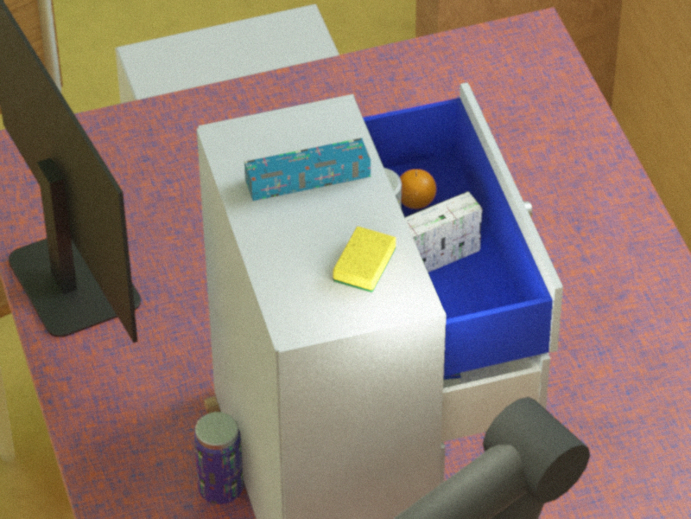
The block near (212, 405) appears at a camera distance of 4.22 m.
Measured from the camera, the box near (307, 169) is 3.71 m away.
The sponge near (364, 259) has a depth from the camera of 3.60 m.
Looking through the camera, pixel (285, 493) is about 3.76 m away.
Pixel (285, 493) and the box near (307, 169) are 0.47 m apart.
